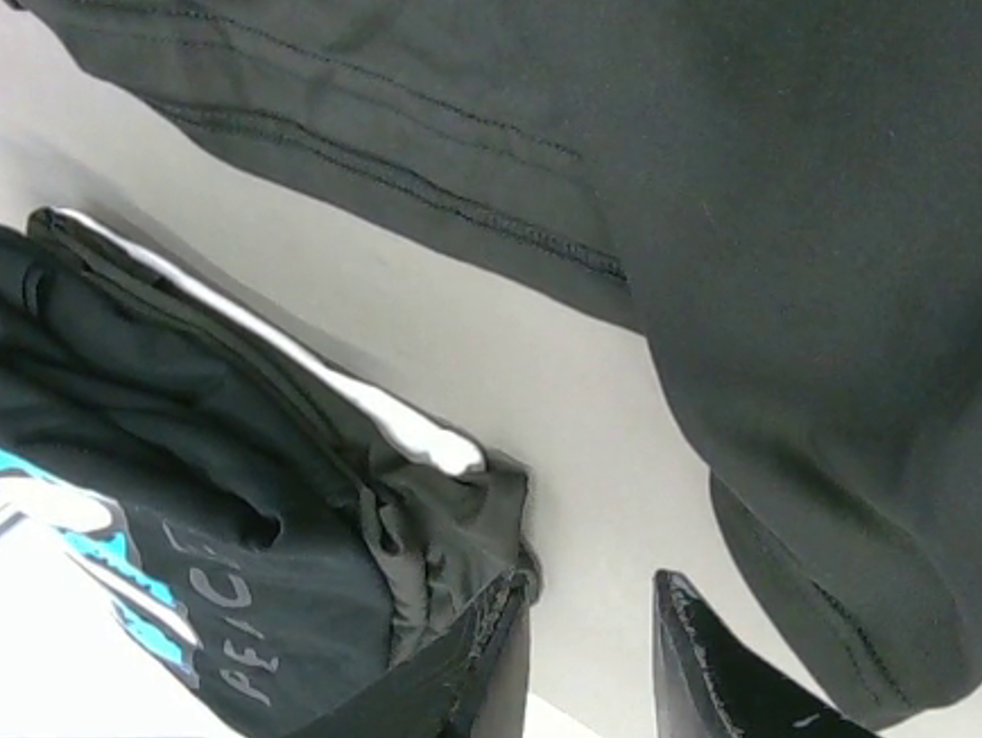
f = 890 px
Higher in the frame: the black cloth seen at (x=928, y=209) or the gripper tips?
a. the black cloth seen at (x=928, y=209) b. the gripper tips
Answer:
a
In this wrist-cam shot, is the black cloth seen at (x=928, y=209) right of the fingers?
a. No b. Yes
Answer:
b
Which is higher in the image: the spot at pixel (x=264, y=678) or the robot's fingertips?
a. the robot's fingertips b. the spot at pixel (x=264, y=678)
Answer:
a
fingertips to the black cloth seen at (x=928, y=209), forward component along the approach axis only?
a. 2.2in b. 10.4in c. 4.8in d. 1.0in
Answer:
a
